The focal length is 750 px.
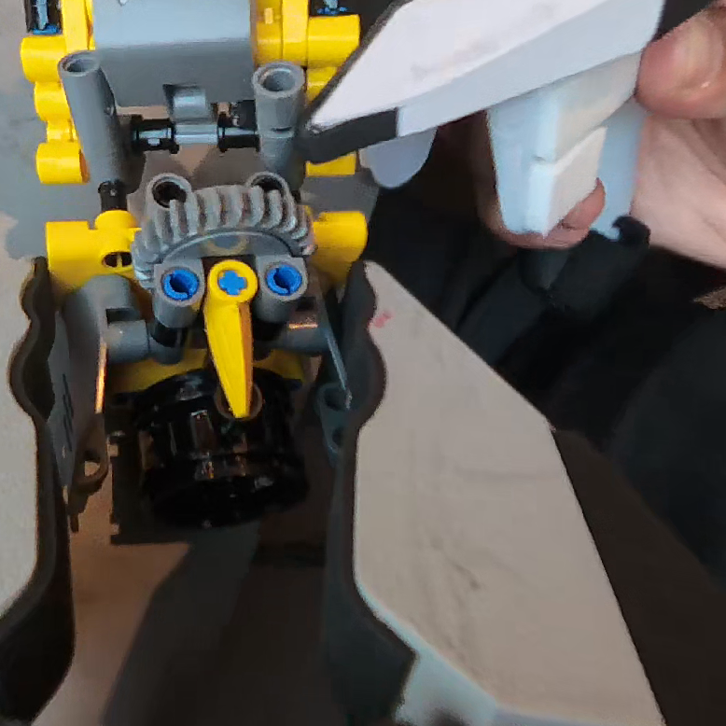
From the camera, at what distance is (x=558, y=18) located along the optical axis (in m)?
0.127

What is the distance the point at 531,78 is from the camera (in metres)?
0.132

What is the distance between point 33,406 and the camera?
9.5 centimetres

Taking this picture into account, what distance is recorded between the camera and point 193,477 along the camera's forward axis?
4.58 inches

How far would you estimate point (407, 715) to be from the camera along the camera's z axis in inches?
2.84

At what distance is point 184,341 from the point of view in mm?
120
